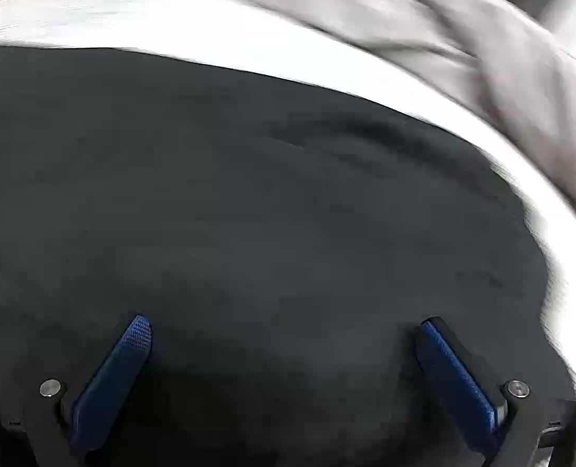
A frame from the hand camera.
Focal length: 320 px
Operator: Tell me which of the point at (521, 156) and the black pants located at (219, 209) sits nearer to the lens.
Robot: The black pants located at (219, 209)
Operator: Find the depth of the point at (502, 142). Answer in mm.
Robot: 398 millimeters
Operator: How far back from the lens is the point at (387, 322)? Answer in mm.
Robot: 131 millimeters
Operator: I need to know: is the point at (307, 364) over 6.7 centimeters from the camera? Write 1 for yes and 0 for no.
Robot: 1
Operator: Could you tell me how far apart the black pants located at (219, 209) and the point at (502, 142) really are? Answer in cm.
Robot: 45.2 centimeters
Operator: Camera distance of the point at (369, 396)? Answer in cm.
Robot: 11.1 centimeters
